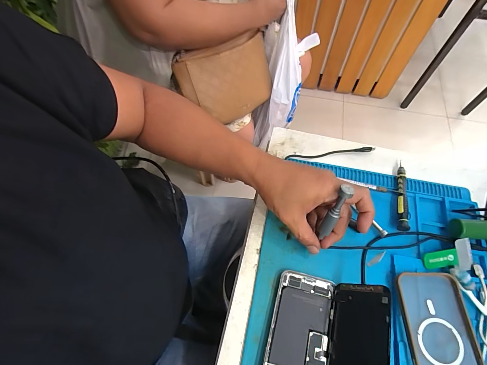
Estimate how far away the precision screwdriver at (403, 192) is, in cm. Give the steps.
Opposite edges: (400, 160), (400, 230)
Real size parallel to the image plane ≈ 11.0 cm
Size in pixels = 230 - 160 = 70 px
Focal length ≈ 260 px
Distance = focal length × real size / size in pixels = 260 × 11.0 / 70 = 40.9 cm
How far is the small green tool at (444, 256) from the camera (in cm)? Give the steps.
Opposite edges: (422, 258), (472, 254)
Real size parallel to the image plane ≈ 7.0 cm
Size in pixels = √((472 - 422)² + (258 - 254)²) = 50 px
Distance = focal length × real size / size in pixels = 260 × 7.0 / 50 = 36.4 cm
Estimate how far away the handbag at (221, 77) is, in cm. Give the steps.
Opposite edges: (176, 91), (268, 64)
Real size parallel to the image plane ≈ 25.9 cm
Size in pixels = √((268 - 176)² + (91 - 64)²) = 96 px
Distance = focal length × real size / size in pixels = 260 × 25.9 / 96 = 70.1 cm
